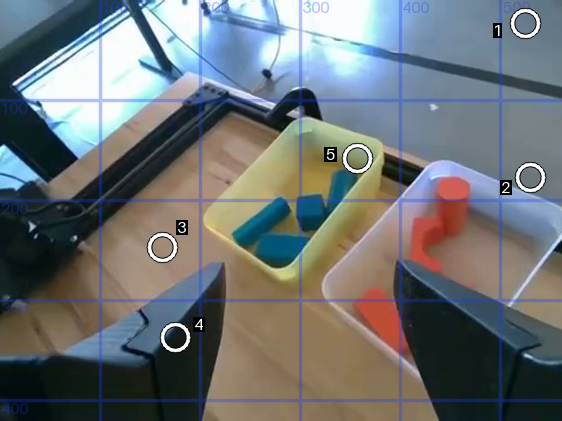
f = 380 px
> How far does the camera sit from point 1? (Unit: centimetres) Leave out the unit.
194.7
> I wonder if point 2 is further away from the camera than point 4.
Yes
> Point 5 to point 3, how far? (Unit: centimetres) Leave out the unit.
27.4
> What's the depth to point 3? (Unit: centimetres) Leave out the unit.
49.5
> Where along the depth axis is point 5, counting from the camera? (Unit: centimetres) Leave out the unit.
45.1
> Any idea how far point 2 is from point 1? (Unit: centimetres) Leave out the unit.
106.0
